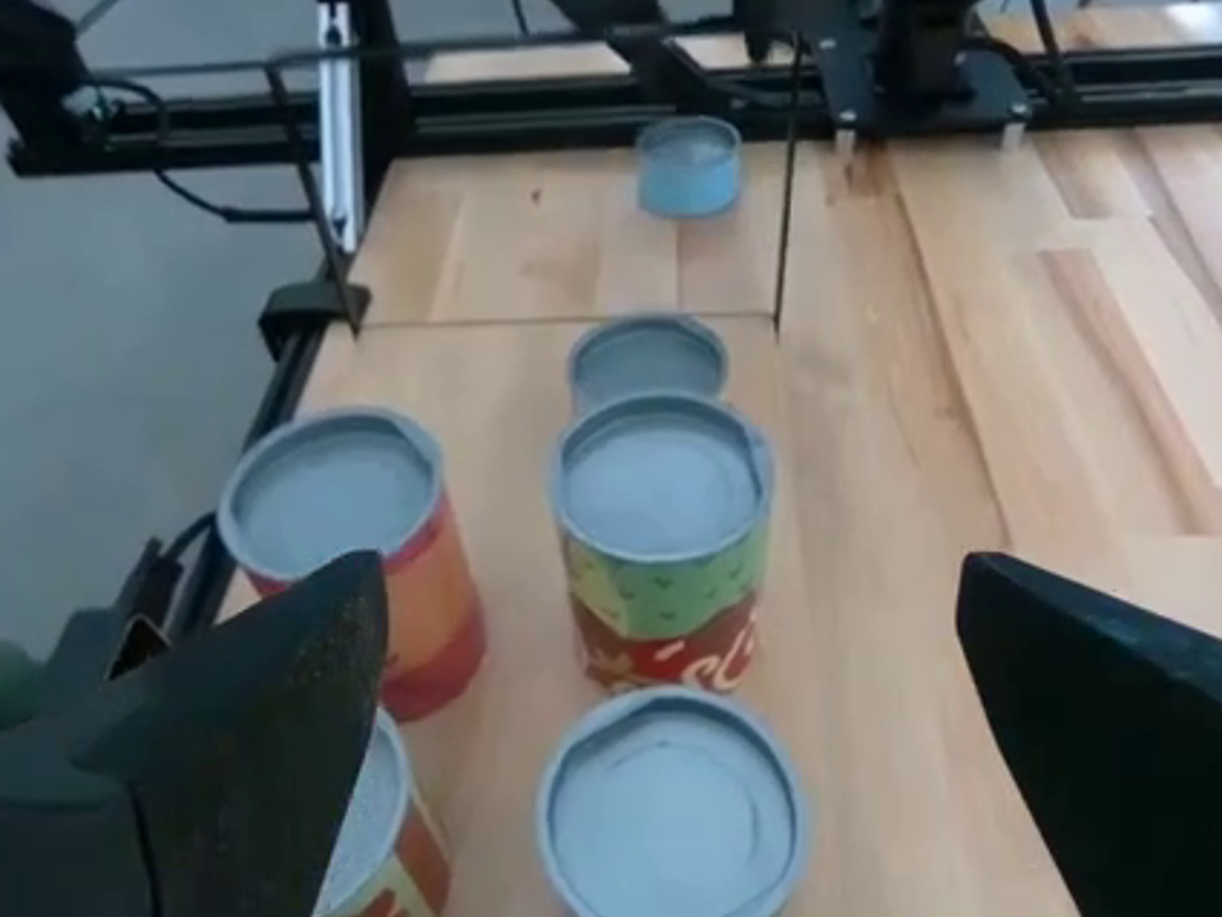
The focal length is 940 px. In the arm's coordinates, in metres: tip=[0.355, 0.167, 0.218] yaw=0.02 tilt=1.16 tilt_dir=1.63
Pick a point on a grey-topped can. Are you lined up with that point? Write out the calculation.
Grey-topped can: at (674, 812)
Where the gripper would land, going straight down: below the picture
Error right in the picture ≈ -0.004 m
Error up in the picture ≈ 0.034 m
Picture right, in the arm's axes = (cos(yaw), sin(yaw)) = (cos(0.02), sin(0.02)) = (1.000, 0.020)
Picture up, in the arm's axes = (-sin(yaw), cos(yaw)) = (-0.020, 1.000)
Move = error right × picture right + error up × picture up = -0.004 × (1.000, 0.020) + 0.034 × (-0.020, 1.000) = (-0.005, 0.034) m
Target = tip + move = (0.355, 0.167) + (-0.005, 0.034) = (0.350, 0.201) m
Distance to move = √((-0.005)² + 0.034²) = 0.034 m
Lined up (within 0.02 m)? 0.034 ≥ 0.02, so no
